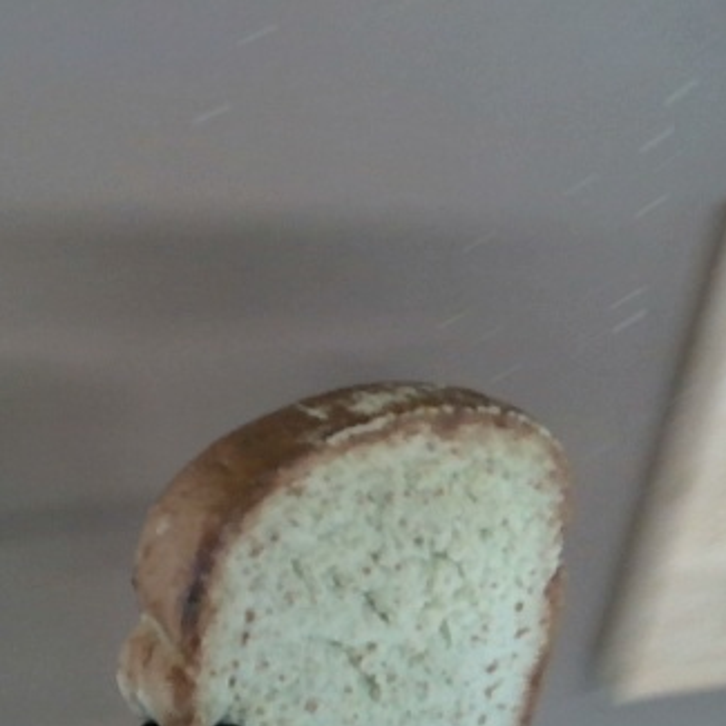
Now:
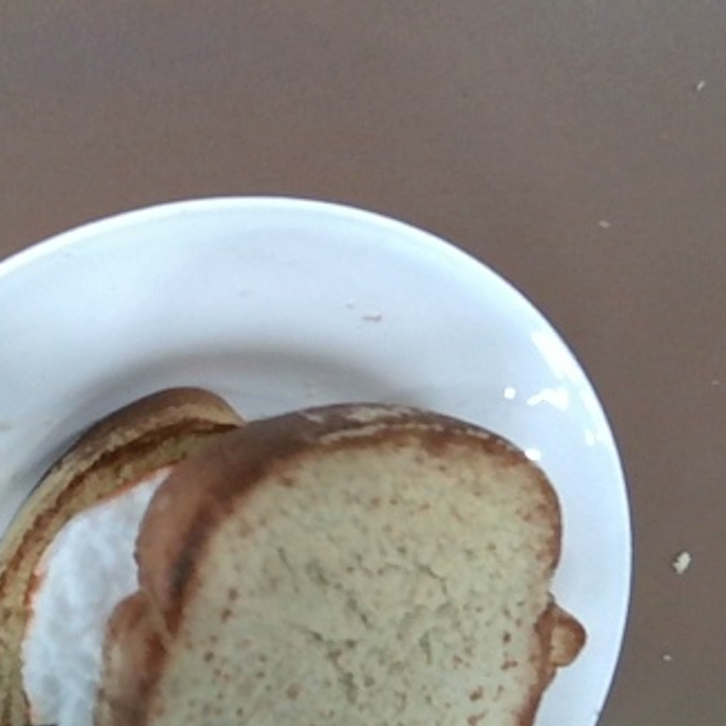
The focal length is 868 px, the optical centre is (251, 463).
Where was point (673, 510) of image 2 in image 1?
out of view
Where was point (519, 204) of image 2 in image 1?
out of view
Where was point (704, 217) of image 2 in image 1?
out of view
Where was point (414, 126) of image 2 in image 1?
out of view
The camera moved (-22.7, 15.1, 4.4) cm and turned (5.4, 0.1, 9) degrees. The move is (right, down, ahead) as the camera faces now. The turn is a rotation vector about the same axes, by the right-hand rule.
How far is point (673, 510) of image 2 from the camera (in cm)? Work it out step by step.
Same point in image 1: out of view, so can't triangulate
Depth by eye ≈ 28.6 cm
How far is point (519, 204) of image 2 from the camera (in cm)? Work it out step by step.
Same point in image 1: out of view, so can't triangulate
Depth by eye ≈ 23.5 cm
